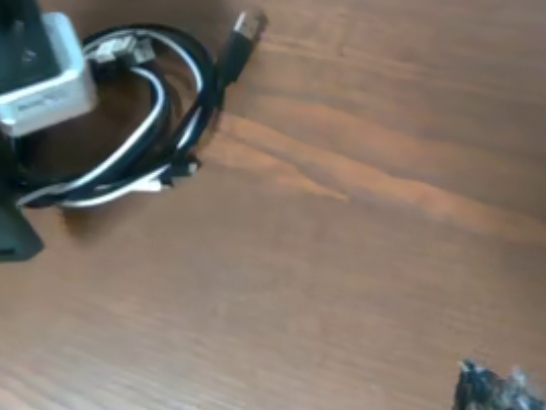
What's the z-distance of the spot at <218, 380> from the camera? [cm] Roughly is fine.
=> Maybe 35 cm.
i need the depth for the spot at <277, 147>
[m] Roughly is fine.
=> Estimated at 0.38 m.
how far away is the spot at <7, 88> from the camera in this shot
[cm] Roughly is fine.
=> About 25 cm.
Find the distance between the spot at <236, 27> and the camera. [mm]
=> I'd say 404 mm.
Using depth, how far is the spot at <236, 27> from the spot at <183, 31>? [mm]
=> roughly 32 mm
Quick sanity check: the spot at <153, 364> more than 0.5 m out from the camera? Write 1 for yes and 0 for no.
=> 0
